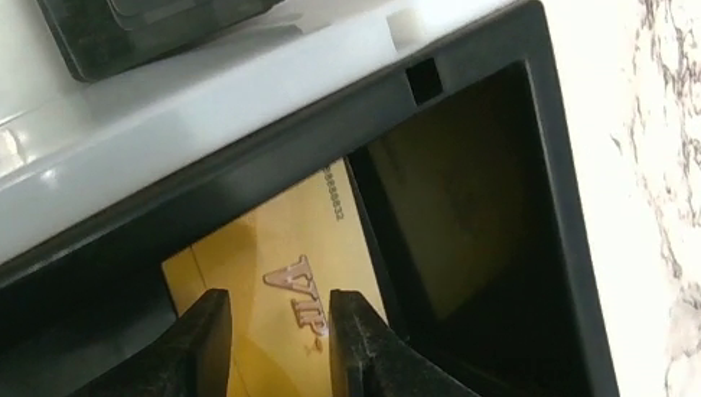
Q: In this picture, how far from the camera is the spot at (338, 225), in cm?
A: 19.6 cm
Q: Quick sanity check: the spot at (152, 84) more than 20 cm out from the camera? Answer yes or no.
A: No
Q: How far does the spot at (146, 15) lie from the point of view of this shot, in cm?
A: 14.1 cm
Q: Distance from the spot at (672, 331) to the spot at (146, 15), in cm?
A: 30.5 cm
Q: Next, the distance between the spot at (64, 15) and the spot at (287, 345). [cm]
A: 11.2 cm
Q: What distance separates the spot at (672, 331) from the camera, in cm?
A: 33.0 cm
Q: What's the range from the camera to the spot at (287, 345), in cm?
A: 19.1 cm
